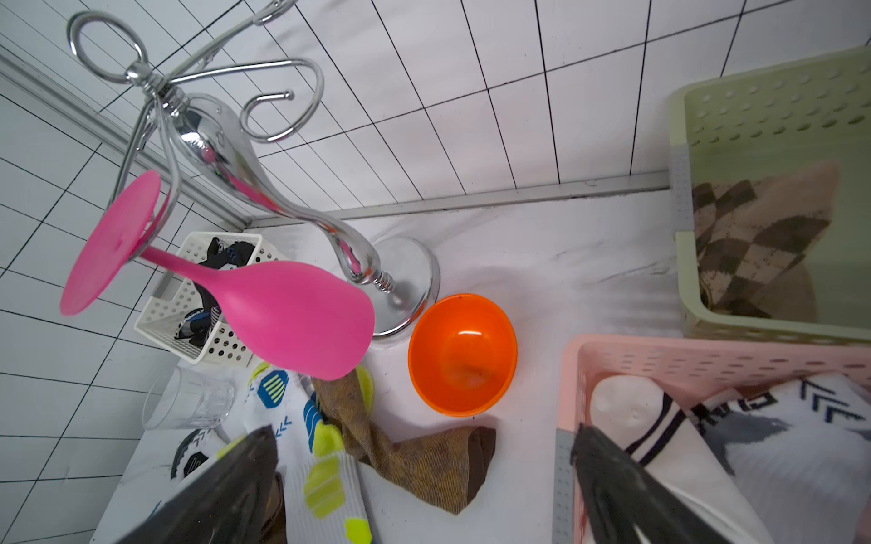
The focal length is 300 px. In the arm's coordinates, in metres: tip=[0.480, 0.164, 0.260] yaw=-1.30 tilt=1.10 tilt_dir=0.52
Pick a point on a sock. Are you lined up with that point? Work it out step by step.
Sock: at (636, 414)
Where the gripper would land, going straight down: (537, 473)
Error right in the picture ≈ 0.088 m
Error up in the picture ≈ 0.038 m
Picture right, in the arm's axes = (cos(yaw), sin(yaw)) = (cos(-1.30), sin(-1.30)) = (0.267, -0.964)
Picture up, in the arm's axes = (-sin(yaw), cos(yaw)) = (0.964, 0.267)
Move = error right · picture right + error up · picture up = 0.088 · (0.267, -0.964) + 0.038 · (0.964, 0.267) = (0.060, -0.075) m
New position = tip + move = (0.480, 0.164) + (0.060, -0.075) = (0.540, 0.089) m
Length of the move = √(0.060² + (-0.075)²) = 0.096 m
Lined up (within 0.02 m)? 0.096 ≥ 0.02, so no
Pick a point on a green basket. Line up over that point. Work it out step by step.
Green basket: at (754, 125)
Where the gripper would land, going straight down: (537, 473)
Error right in the picture ≈ 0.247 m
Error up in the picture ≈ 0.252 m
Picture right, in the arm's axes = (cos(yaw), sin(yaw)) = (cos(-1.30), sin(-1.30)) = (0.267, -0.964)
Picture up, in the arm's axes = (-sin(yaw), cos(yaw)) = (0.964, 0.267)
Move = error right · picture right + error up · picture up = 0.247 · (0.267, -0.964) + 0.252 · (0.964, 0.267) = (0.309, -0.171) m
New position = tip + move = (0.480, 0.164) + (0.309, -0.171) = (0.789, -0.007) m
Length of the move = √(0.309² + (-0.171)²) = 0.353 m
Lined up before moving (within 0.02 m)? 0.353 ≥ 0.02, so no
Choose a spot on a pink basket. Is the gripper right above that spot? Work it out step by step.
Pink basket: at (694, 369)
Where the gripper would land, going straight down: (537, 473)
Error right in the picture ≈ 0.130 m
Error up in the picture ≈ 0.060 m
Picture right, in the arm's axes = (cos(yaw), sin(yaw)) = (cos(-1.30), sin(-1.30)) = (0.267, -0.964)
Picture up, in the arm's axes = (-sin(yaw), cos(yaw)) = (0.964, 0.267)
Move = error right · picture right + error up · picture up = 0.130 · (0.267, -0.964) + 0.060 · (0.964, 0.267) = (0.093, -0.109) m
New position = tip + move = (0.480, 0.164) + (0.093, -0.109) = (0.573, 0.055) m
Length of the move = √(0.093² + (-0.109)²) = 0.143 m
Lined up (within 0.02 m)? 0.143 ≥ 0.02, so no
